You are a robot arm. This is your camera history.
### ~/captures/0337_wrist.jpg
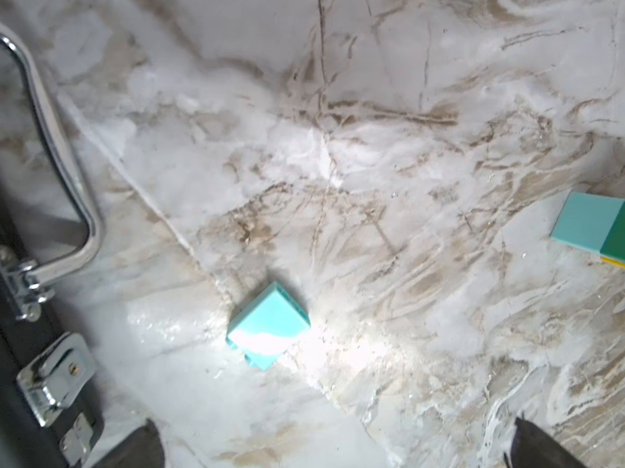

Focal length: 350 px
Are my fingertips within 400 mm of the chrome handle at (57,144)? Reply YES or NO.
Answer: YES
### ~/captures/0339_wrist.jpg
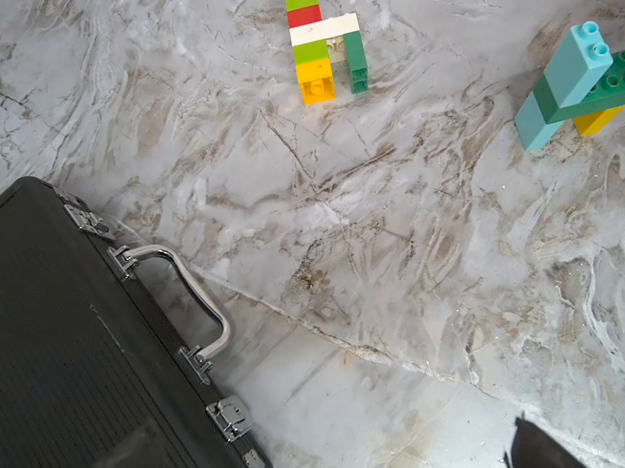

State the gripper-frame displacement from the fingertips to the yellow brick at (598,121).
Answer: right by 217 mm, then up by 40 mm, then forward by 239 mm
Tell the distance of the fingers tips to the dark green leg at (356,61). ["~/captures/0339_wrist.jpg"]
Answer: 301 mm
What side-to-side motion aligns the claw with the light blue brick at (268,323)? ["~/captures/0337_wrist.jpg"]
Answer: left by 39 mm
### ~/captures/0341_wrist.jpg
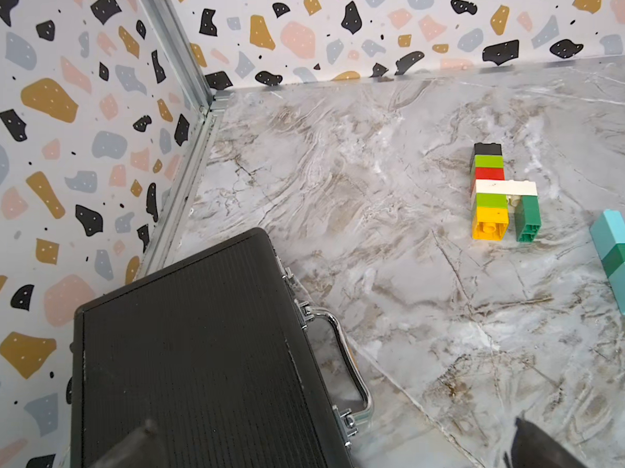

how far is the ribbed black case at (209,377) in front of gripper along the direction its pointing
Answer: 149 mm
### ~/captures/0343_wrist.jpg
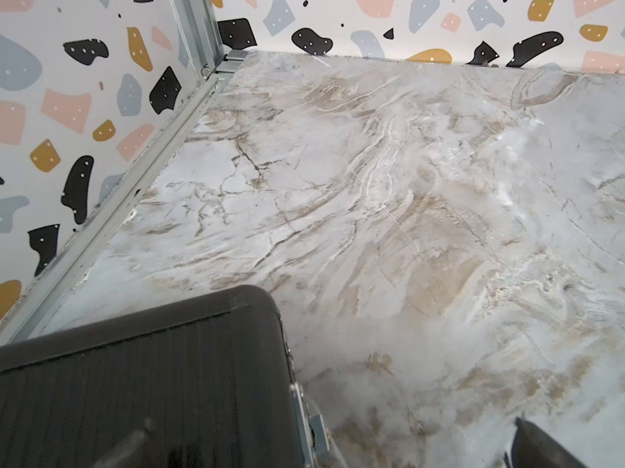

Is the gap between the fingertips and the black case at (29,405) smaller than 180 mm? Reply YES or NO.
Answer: YES
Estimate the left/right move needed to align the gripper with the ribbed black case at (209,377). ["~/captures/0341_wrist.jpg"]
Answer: left by 104 mm
